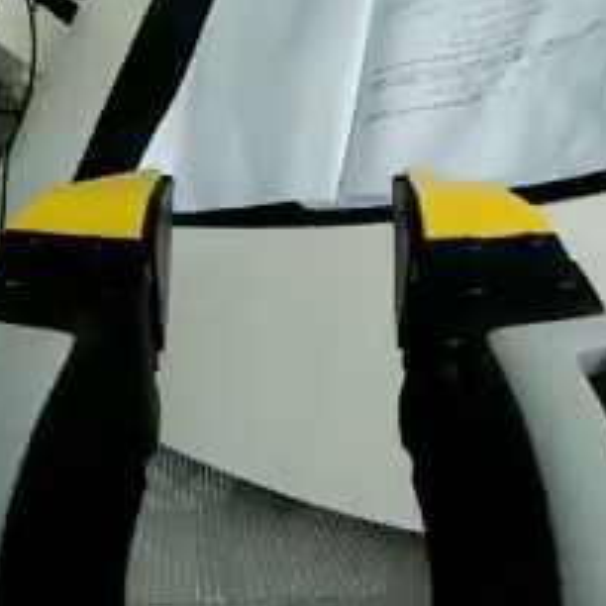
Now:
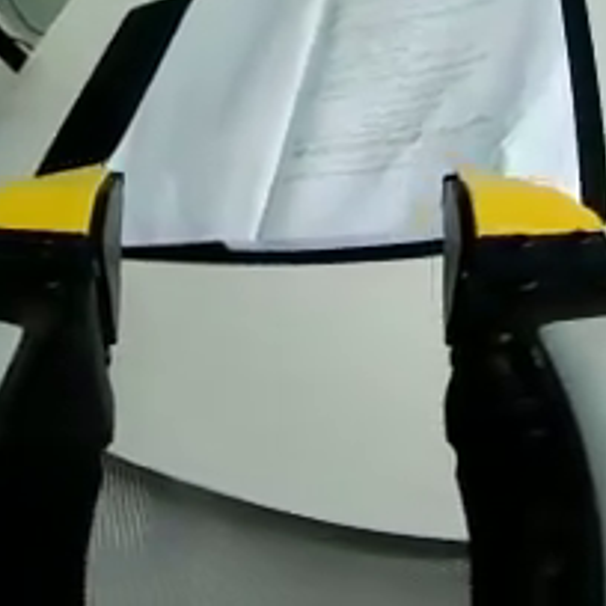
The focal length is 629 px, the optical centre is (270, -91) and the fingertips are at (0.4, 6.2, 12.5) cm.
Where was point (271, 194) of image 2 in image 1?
[351, 139]
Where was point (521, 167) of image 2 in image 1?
out of view
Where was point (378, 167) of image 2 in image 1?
[476, 96]
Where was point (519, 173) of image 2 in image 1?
out of view
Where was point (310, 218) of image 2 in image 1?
[399, 164]
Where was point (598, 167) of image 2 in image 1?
out of view
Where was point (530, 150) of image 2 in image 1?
out of view
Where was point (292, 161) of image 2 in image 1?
[372, 97]
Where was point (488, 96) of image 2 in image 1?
out of view
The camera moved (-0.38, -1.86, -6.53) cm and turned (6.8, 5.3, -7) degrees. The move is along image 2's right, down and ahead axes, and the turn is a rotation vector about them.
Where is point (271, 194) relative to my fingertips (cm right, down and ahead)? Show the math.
Same point in image 1: (351, 139)
Lens distortion: too large to triangulate
Depth ≈ 36.2 cm
Right of the camera ≈ 0.1 cm
Down from the camera ≈ 17.7 cm
Offset = (right, down, depth) - fingertips = (0.1, 17.7, 36.2) - (0.4, 6.2, 12.5) = (-0.3, 11.5, 23.7) cm
Between the fingers? no
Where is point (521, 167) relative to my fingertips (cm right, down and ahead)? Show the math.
Same point in image 1: out of view, so can't triangulate
Depth ≈ 27.6 cm
Right of the camera ≈ 12.5 cm
Down from the camera ≈ 12.8 cm
Offset = (right, down, depth) - fingertips = (12.5, 12.8, 27.6) - (0.4, 6.2, 12.5) = (12.1, 6.6, 15.1) cm
Between the fingers? no
